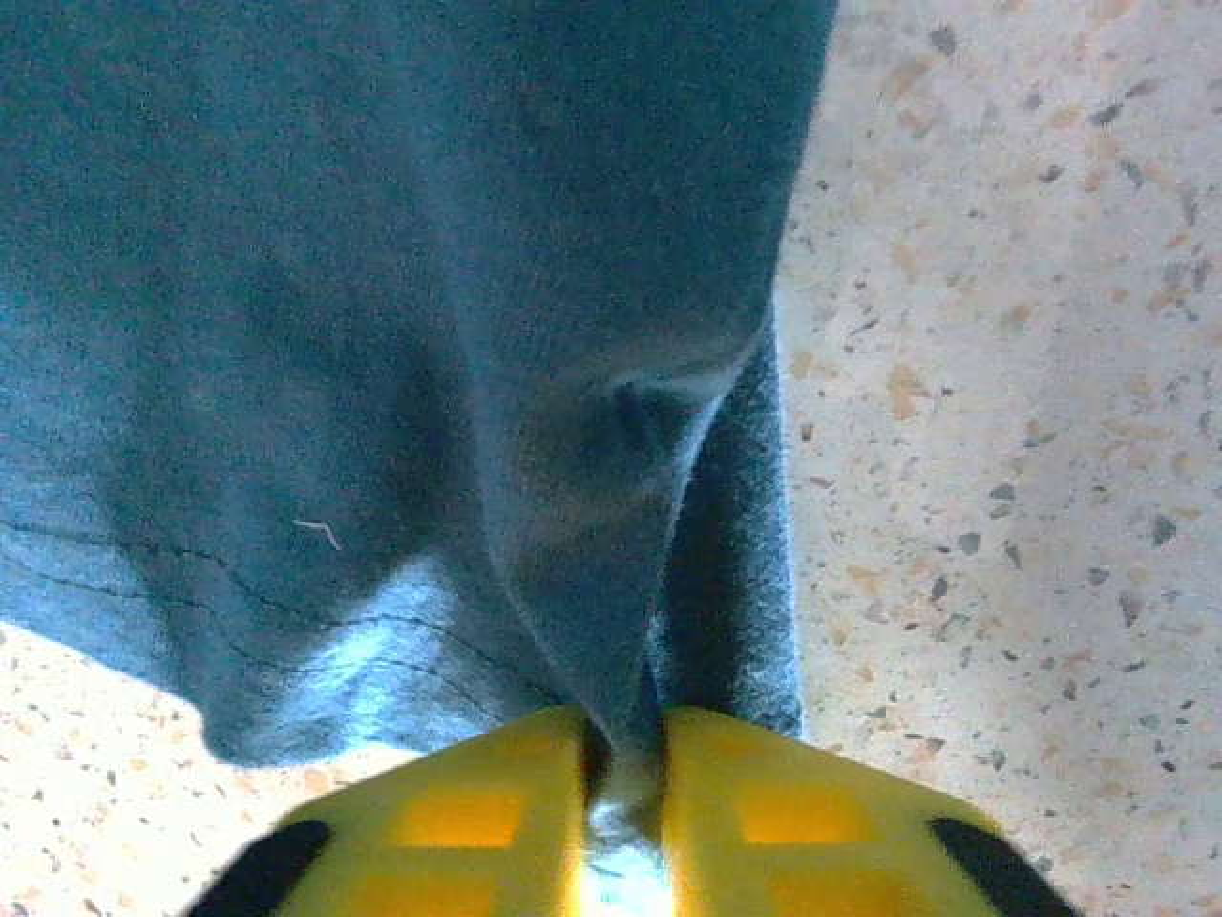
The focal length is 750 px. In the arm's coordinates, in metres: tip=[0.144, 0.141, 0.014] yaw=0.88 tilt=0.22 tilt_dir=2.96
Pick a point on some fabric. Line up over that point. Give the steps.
Fabric: at (392, 415)
Spot straight below the gripper: (625, 743)
Error right in the picture: about -0.027 m
Error up in the picture: about 0.042 m
Picture right, in the arm's axes = (cos(yaw), sin(yaw)) = (cos(0.88), sin(0.88)) = (0.637, 0.771)
Picture up, in the arm's axes = (-sin(yaw), cos(yaw)) = (-0.771, 0.637)
Move = error right * picture right + error up * picture up = -0.027 * (0.637, 0.771) + 0.042 * (-0.771, 0.637) = (-0.050, 0.006) m
New position = tip + move = (0.144, 0.141) + (-0.050, 0.006) = (0.094, 0.147) m
Distance to move = sqrt((-0.050)^2 + 0.006^2) = 0.050 m
Lined up to begin with (within 0.02 m)? 0.050 >= 0.02, so no
